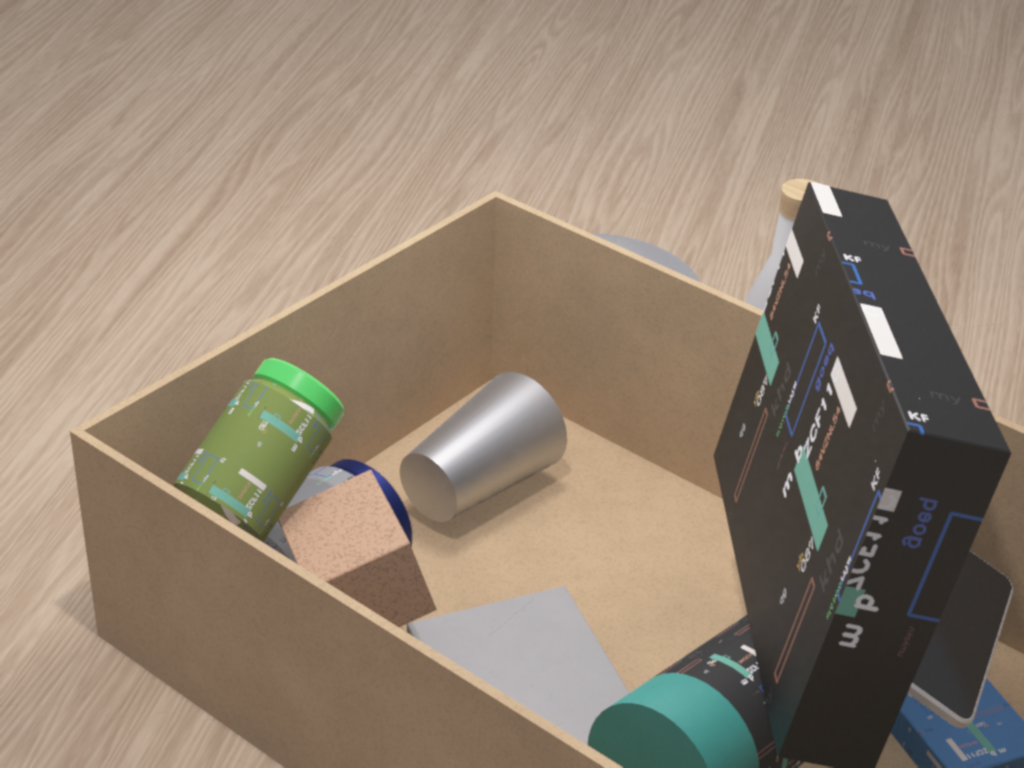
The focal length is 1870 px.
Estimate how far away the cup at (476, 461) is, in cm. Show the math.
True span ≈ 12.5 cm
Opposite edges: (420, 511), (551, 397)
Span in pixels = √((551 − 420)² + (511 − 397)²) = 174 px
Distance from the camera = focal length × true span ÷ span in pixels = 1870 × 12.5 ÷ 174 = 134.3 cm
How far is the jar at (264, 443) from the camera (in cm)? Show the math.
True span ≈ 9.9 cm
Opposite edges: (218, 513), (309, 376)
Span in pixels = √((309 − 218)² + (513 − 376)²) = 164 px
Distance from the camera = focal length × true span ÷ span in pixels = 1870 × 9.9 ÷ 164 = 112.9 cm
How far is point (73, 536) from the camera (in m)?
1.32
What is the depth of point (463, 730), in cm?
100.0
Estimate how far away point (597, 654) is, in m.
1.20
